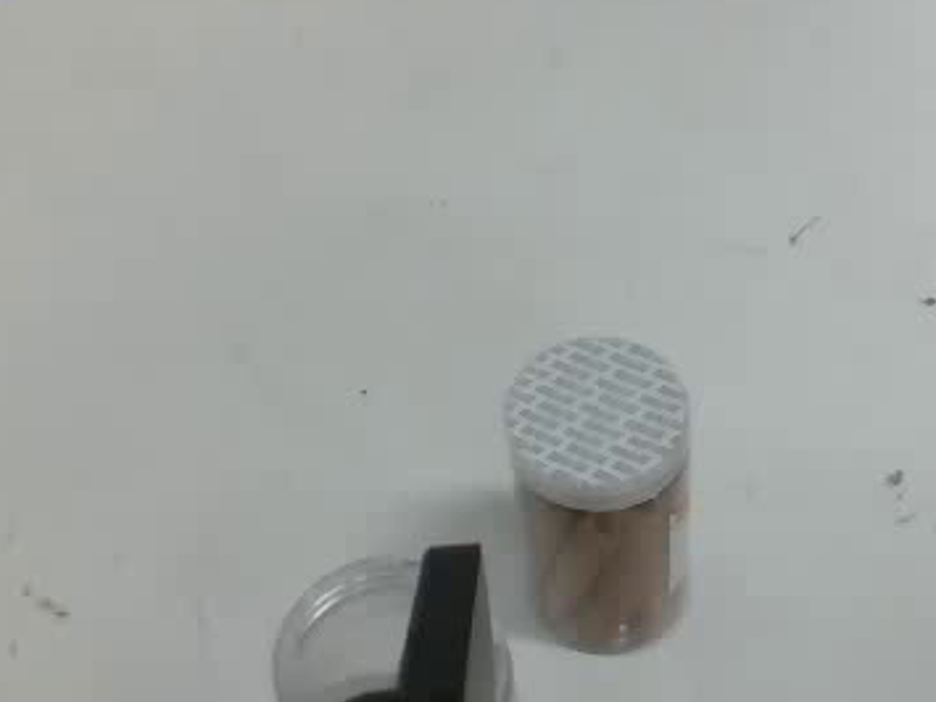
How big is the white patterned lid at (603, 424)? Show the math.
Physical size ≈ 6.2 cm
Edge pixels: (507, 424), (689, 424)
Size in the image = 689 - 507 = 182 px
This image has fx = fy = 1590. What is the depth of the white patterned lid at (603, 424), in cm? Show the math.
Depth = focal length × physical size / size in the image = 1590 × 6.2 / 182 = 54.2 cm
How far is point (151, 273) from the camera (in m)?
0.749
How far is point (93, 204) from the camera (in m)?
0.778
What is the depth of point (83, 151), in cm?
80.2
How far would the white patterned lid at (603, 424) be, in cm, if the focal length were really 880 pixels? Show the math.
Depth = focal length × physical size / size in the image = 880 × 6.2 / 182 = 30.0 cm
